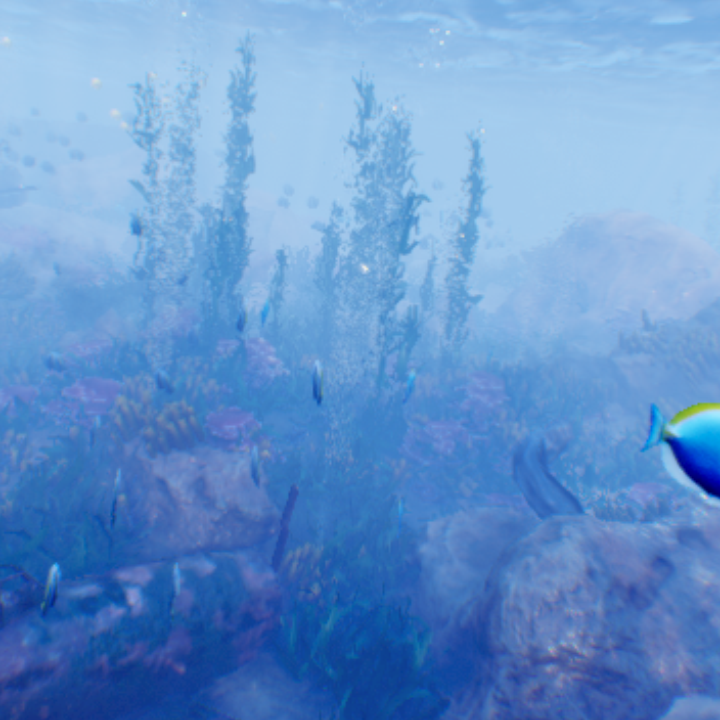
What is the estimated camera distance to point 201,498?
10.7 meters

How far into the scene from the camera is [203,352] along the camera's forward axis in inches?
616

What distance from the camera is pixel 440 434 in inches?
599

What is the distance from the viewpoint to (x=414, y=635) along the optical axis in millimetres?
9376

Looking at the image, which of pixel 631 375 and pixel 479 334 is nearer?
pixel 631 375

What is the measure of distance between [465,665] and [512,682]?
56.0 inches

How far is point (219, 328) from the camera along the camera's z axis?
1627 centimetres

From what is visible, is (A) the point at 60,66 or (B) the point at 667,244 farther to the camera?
(A) the point at 60,66

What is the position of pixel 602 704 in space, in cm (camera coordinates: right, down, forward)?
(257, 360, 777)

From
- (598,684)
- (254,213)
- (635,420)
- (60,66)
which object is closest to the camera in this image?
(598,684)

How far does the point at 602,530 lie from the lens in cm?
920

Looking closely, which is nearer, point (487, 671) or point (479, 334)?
point (487, 671)

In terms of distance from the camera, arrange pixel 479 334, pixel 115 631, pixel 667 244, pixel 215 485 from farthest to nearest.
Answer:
1. pixel 479 334
2. pixel 667 244
3. pixel 215 485
4. pixel 115 631

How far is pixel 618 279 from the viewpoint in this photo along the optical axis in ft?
84.6

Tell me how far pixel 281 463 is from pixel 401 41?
2671 cm

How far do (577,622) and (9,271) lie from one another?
2060 cm

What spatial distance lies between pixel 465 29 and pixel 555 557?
26.0m

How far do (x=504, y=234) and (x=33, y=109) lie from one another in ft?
128

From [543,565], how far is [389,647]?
88.6 inches

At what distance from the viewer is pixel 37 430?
13231mm

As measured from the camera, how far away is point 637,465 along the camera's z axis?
48.6ft

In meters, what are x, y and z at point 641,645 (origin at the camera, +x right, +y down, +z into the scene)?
(3.20, 3.18, 8.26)

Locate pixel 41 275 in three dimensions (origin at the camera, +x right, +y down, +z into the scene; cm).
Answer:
(-1241, -341, 2466)
